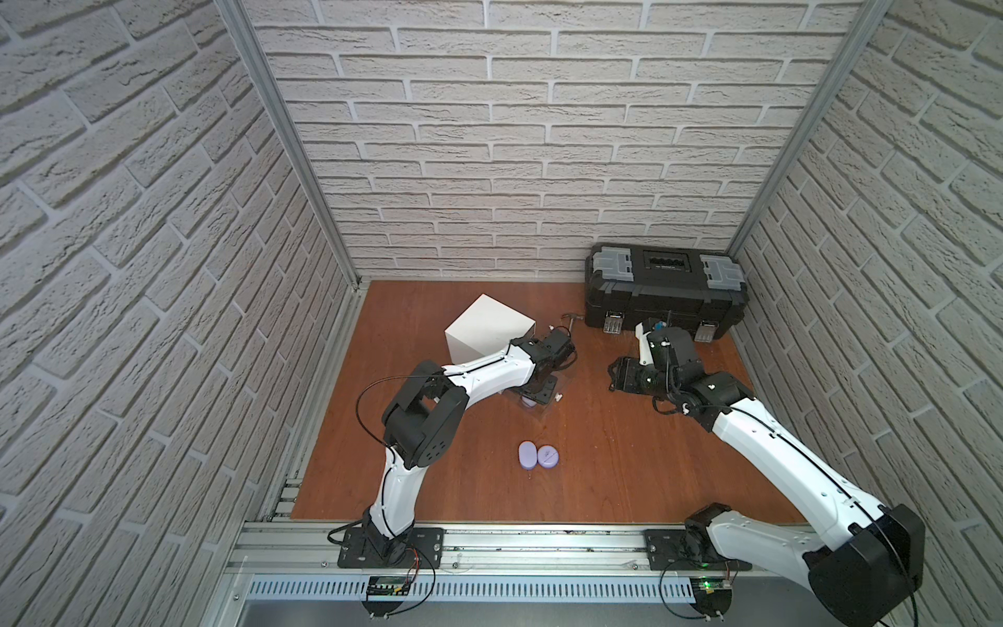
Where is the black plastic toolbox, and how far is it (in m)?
(631, 287), 0.981 m
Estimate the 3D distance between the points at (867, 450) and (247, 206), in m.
1.312
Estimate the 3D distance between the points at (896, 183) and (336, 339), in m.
1.328
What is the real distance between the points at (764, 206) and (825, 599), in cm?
90.9
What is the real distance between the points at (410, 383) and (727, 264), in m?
0.909
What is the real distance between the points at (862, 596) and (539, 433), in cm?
59.9
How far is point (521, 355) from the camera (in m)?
0.670
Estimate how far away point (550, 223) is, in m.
1.101
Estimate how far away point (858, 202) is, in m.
0.743
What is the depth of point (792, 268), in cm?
92.3
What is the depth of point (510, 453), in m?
0.872
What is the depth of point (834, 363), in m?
0.798
